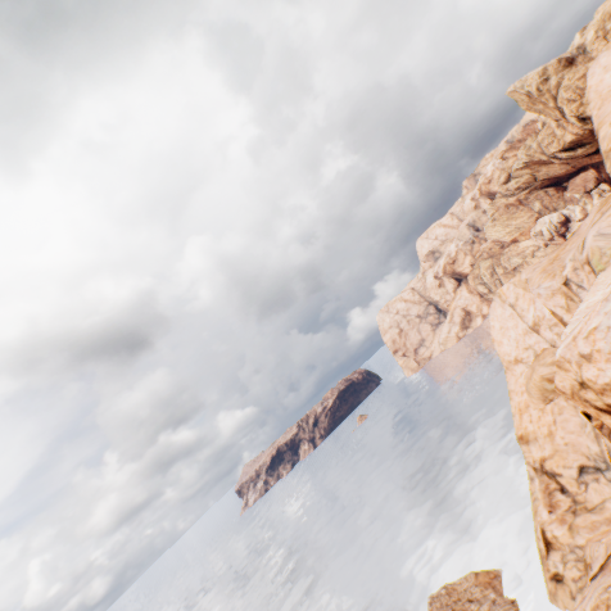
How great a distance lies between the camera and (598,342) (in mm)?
14355

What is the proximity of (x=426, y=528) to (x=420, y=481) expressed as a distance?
15.4 metres

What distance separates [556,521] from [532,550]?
809 centimetres

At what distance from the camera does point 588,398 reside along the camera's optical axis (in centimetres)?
1613

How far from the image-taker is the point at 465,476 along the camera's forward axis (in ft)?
211

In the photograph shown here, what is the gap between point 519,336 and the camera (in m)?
38.6

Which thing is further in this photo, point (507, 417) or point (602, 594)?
point (507, 417)

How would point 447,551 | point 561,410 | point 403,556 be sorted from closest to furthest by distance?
point 561,410
point 447,551
point 403,556

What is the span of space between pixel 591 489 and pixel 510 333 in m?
13.5

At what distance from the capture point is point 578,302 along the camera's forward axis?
1131 inches

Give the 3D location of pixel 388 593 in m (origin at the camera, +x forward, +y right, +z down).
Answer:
(54.37, 9.92, 35.37)

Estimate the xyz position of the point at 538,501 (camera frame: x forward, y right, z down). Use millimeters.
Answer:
(37868, 19654, 16475)

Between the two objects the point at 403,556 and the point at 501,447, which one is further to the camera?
the point at 501,447

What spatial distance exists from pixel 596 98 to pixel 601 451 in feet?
85.6

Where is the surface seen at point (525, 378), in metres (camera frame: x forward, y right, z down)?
(39.07, 19.60, 6.30)

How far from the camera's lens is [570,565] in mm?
34342

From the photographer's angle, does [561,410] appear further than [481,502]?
No

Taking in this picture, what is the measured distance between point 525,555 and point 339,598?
1267 inches

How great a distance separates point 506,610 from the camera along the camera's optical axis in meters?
37.8

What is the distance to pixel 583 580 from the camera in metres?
33.1

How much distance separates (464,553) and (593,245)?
39596mm

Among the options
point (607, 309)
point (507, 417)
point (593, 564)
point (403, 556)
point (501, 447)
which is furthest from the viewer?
point (507, 417)

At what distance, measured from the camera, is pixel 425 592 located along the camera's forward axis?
161 ft
